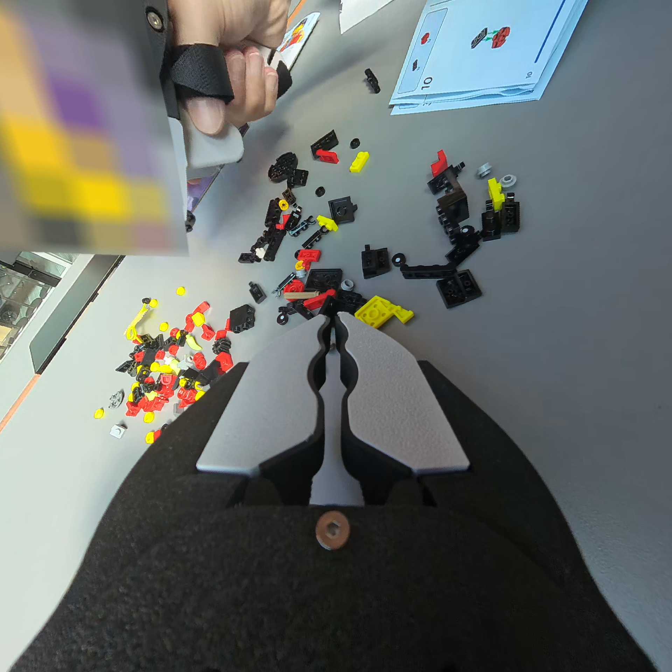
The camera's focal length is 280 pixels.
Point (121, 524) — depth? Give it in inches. 2.1 inches.
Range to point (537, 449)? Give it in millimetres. 106 millimetres.
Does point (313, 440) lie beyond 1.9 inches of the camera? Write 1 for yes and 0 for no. 1
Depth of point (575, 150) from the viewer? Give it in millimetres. 142 millimetres.
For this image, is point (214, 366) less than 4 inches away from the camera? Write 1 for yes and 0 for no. 0
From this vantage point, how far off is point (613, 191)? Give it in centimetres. 12.7 centimetres.
